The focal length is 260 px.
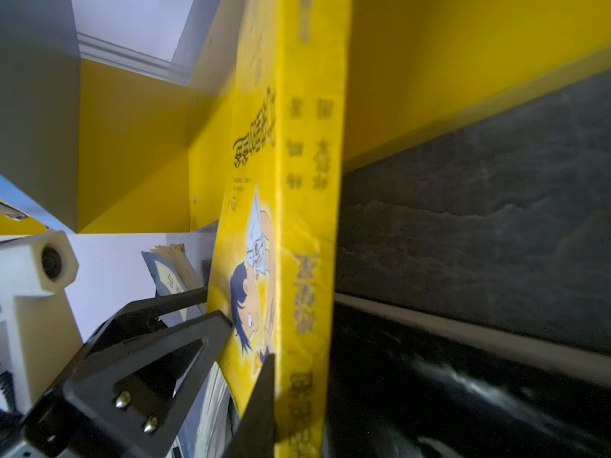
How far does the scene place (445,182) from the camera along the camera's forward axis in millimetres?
90

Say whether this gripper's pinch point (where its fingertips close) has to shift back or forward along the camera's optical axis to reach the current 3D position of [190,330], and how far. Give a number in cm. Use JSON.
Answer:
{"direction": "forward", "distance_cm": 3.5}

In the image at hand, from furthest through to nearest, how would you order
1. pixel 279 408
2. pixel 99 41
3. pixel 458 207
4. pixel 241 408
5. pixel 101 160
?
pixel 99 41 > pixel 101 160 > pixel 241 408 > pixel 458 207 > pixel 279 408

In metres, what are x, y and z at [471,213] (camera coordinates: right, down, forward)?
(0.053, -0.005, 0.084)

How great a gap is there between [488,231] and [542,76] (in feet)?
0.129

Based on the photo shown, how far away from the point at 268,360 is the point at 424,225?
0.070 m

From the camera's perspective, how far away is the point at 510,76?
68 mm

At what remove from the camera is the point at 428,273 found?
0.096 metres

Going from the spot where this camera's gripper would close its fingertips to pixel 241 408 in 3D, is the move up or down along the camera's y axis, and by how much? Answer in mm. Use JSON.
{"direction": "down", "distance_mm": 28}

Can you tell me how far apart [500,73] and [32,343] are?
8.02 inches

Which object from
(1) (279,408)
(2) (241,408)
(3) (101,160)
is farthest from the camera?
(3) (101,160)

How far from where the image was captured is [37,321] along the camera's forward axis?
0.120m

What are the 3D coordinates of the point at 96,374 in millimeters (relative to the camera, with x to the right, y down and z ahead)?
(-92, 59, 110)

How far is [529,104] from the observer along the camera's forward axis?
0.072 metres

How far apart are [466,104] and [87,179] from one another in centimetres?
34.9

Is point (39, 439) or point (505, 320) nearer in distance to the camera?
point (505, 320)

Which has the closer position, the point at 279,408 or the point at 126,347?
the point at 279,408

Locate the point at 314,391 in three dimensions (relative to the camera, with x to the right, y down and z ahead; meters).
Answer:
(0.002, 0.039, 0.067)

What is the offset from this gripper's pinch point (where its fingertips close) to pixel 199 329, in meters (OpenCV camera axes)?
(-0.050, 0.000, 0.036)

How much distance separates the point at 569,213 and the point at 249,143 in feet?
0.350

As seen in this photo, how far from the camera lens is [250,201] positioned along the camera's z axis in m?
0.109

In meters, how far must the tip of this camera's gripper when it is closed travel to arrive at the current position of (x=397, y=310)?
0.046

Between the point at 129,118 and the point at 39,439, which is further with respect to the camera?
the point at 129,118

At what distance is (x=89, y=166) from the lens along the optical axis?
0.896 feet

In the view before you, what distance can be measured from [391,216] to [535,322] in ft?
0.171

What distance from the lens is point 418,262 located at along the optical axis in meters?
0.099

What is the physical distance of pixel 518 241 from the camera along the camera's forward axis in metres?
0.076
